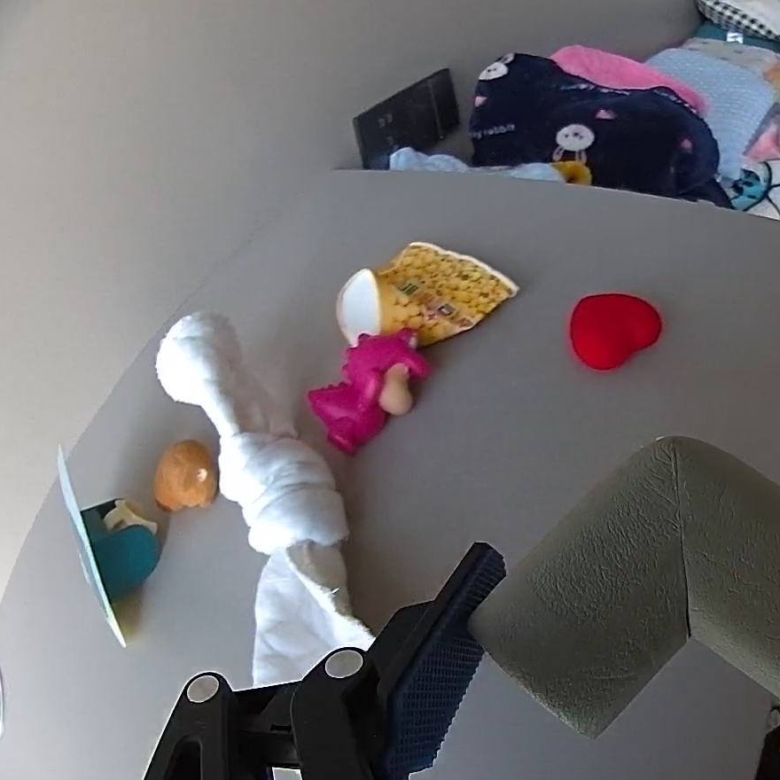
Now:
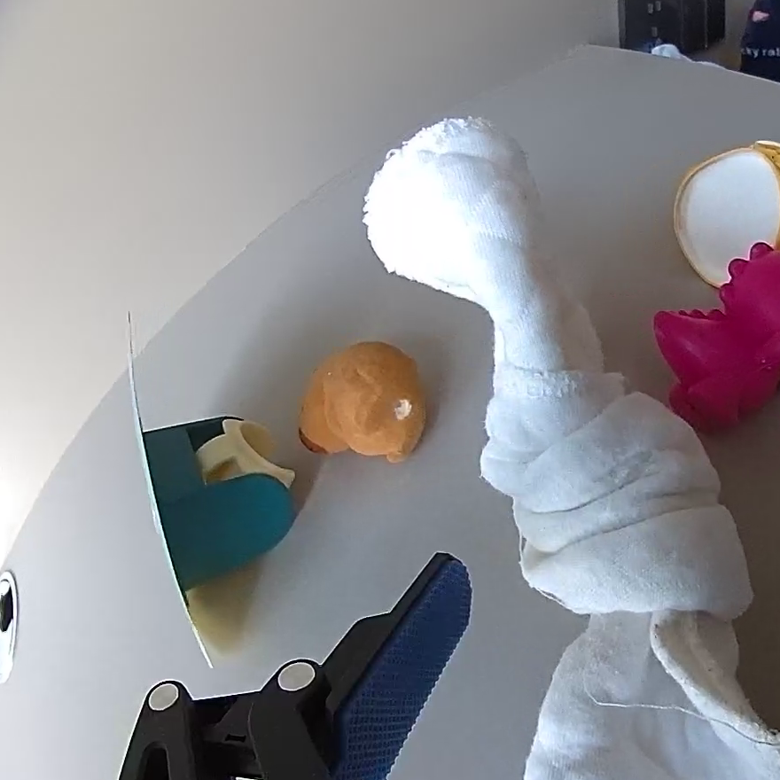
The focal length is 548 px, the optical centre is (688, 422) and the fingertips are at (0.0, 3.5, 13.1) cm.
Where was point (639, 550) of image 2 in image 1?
[276, 512]
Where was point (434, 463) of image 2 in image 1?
[225, 503]
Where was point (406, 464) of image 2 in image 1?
[210, 508]
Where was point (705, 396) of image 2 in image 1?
[335, 433]
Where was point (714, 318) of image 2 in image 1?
[341, 387]
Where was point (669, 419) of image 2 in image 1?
[300, 450]
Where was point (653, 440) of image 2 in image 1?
[286, 461]
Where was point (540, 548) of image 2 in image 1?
[248, 524]
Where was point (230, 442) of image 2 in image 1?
[120, 511]
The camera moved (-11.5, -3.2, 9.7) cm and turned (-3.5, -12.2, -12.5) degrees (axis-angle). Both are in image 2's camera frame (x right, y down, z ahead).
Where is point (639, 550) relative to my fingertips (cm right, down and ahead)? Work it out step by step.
In image 1: (276, 512)
Lens distortion: too large to triangulate
Depth by eye: about 10.3 cm
Right of the camera = (x - centre x) * depth / focal length = (639 - 688) * 10.3 / 548 = -0.9 cm
Down from the camera = (y - centre y) * depth / focal length = (550 - 422) * 10.3 / 548 = 2.4 cm
Offset = (right, down, depth) - fingertips = (-0.9, 2.4, 10.3) - (0.0, 3.5, 13.1) = (-0.9, -1.1, -2.8) cm
If I closed now, would that point be between the fingertips? maybe
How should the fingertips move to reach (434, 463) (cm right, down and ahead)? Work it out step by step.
In image 1: (225, 503)
Lens distortion: too large to triangulate
Depth by eye: about 15.5 cm
Right of the camera: about -7.8 cm
Down from the camera: about 1.3 cm
Offset = (right, down, depth) - fingertips = (-7.8, 1.3, 15.5) - (0.0, 3.5, 13.1) = (-7.8, -2.2, 2.4) cm
If I closed now, would that point be between the fingertips? no
